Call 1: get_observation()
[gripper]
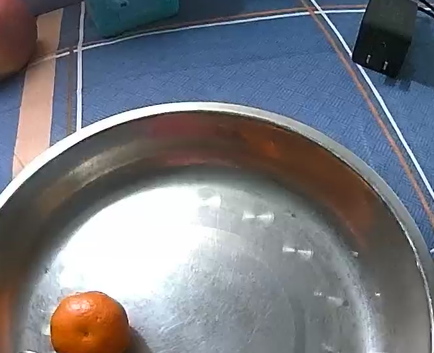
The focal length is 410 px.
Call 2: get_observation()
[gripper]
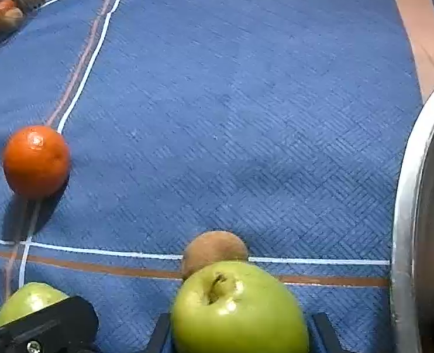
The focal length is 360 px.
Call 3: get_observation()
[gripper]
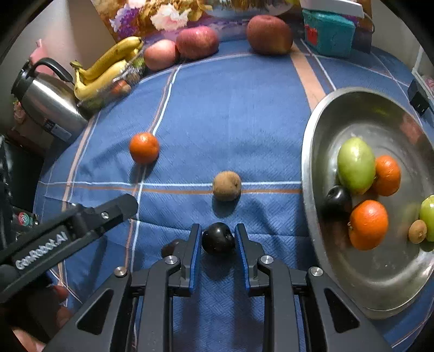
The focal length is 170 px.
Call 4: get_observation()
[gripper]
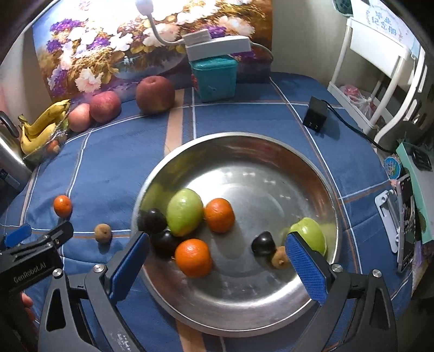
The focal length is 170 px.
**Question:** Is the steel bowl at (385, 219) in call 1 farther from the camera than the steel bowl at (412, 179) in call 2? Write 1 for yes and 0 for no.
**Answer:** 1

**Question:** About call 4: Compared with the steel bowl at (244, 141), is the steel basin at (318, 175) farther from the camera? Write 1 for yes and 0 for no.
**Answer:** 0

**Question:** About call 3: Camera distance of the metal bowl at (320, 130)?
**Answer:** 11.8 cm.

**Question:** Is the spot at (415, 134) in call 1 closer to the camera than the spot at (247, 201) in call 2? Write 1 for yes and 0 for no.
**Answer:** 0

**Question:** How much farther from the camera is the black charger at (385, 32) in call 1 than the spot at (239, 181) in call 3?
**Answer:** 11.4 cm.

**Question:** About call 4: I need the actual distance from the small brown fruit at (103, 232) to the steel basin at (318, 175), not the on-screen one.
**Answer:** 27.8 cm.

